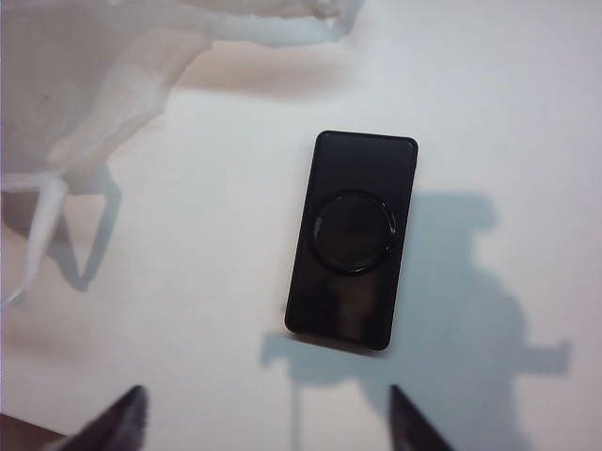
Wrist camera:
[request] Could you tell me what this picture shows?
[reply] A flat black rectangular device with a ring on its face lies on a pale surface, with translucent plastic-like material at the upper left, shadows to the right and blurry dark gripper tips at the bottom.
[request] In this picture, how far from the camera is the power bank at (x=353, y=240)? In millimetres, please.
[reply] 279
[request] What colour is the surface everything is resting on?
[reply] White
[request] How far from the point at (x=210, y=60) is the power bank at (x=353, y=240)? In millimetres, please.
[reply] 188
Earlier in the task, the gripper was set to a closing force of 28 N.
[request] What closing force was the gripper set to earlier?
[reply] 28 N
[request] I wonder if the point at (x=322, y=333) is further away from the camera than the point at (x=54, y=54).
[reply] no
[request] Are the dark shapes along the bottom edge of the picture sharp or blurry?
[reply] Blurry
